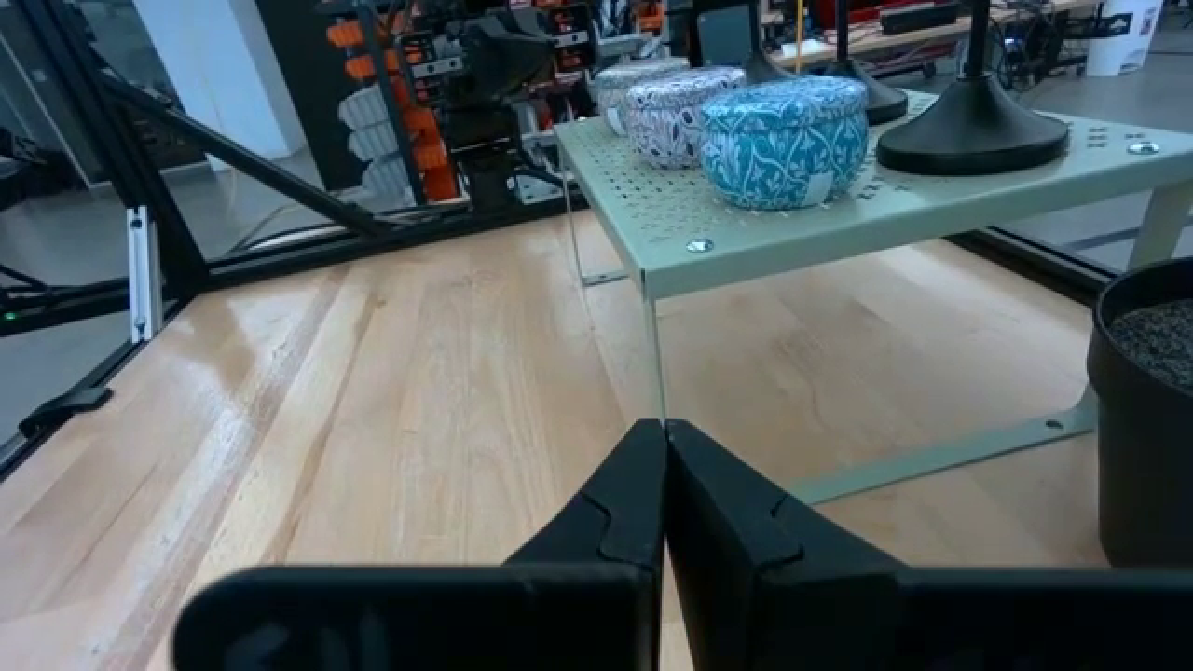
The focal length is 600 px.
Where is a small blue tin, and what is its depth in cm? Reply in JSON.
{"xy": [785, 127], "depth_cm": 20.4}
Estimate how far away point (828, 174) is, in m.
0.214
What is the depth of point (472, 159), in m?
0.684
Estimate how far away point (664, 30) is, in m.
2.178
